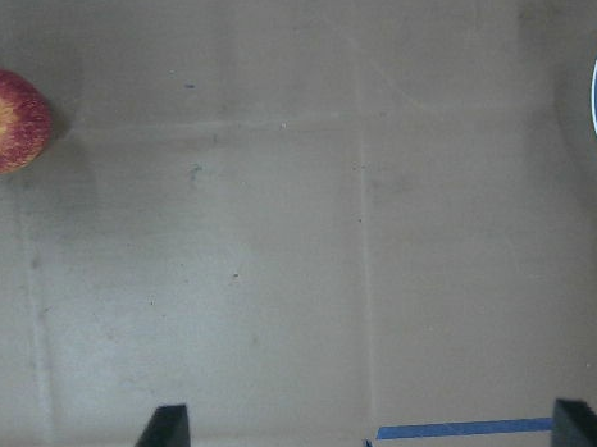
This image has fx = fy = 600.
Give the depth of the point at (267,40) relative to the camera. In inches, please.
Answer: about 16.6in
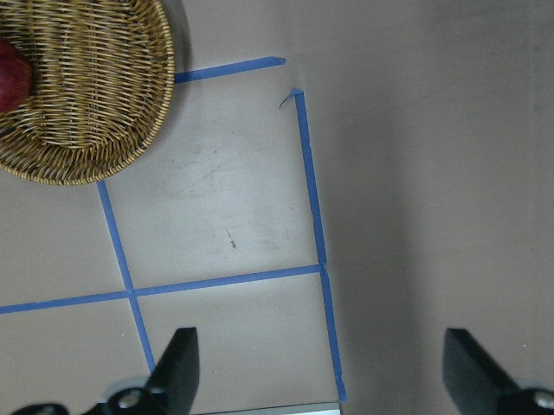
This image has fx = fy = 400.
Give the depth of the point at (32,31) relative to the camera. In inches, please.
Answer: about 16.0in
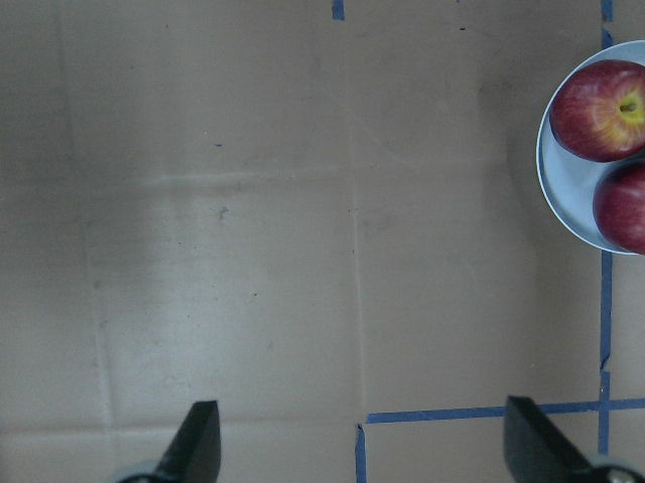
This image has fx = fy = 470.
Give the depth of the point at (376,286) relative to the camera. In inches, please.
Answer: about 17.2in
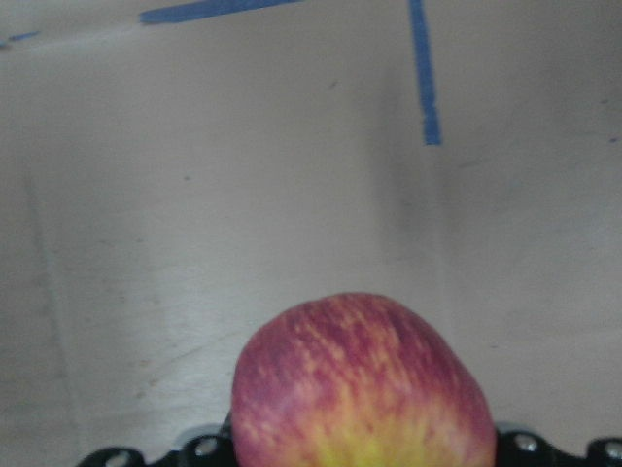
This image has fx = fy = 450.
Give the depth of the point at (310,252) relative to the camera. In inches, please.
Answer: about 11.2in
